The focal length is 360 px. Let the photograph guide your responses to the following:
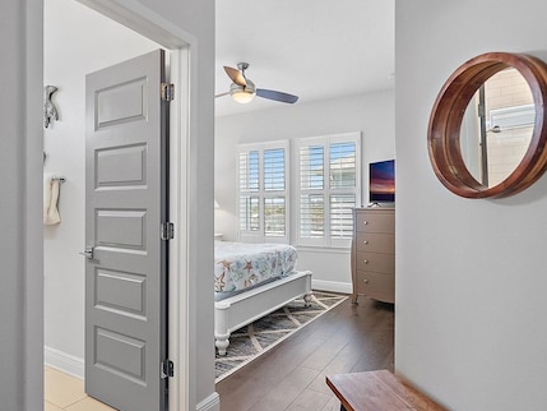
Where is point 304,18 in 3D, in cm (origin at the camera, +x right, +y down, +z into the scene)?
(25, -155, 299)

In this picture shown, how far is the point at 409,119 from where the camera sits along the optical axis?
62.8 inches

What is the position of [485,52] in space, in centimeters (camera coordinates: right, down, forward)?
(71, -51, 120)

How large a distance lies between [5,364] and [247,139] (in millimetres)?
5077

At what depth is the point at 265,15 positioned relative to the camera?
2.95 m

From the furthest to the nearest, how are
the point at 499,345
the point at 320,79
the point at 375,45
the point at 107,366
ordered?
the point at 320,79 → the point at 375,45 → the point at 107,366 → the point at 499,345

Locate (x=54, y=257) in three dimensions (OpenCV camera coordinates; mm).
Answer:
(-1642, 385, 2706)

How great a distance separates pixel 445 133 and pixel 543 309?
0.68m

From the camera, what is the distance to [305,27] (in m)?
3.15

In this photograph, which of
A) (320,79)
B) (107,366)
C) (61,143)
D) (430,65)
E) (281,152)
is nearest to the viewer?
(430,65)

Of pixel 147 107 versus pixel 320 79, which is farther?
pixel 320 79

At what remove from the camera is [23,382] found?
118 cm

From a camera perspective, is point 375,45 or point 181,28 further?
point 375,45

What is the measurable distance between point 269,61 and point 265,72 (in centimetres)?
31

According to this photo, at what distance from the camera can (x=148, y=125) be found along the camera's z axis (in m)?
2.02

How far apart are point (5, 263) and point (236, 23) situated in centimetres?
266

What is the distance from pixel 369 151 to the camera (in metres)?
4.99

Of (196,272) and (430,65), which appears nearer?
(430,65)

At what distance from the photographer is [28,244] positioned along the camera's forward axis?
1.19 m

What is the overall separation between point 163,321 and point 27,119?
1.23 metres

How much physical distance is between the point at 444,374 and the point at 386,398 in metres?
0.24

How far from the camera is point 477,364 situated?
48.1 inches

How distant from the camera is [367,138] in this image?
16.4ft
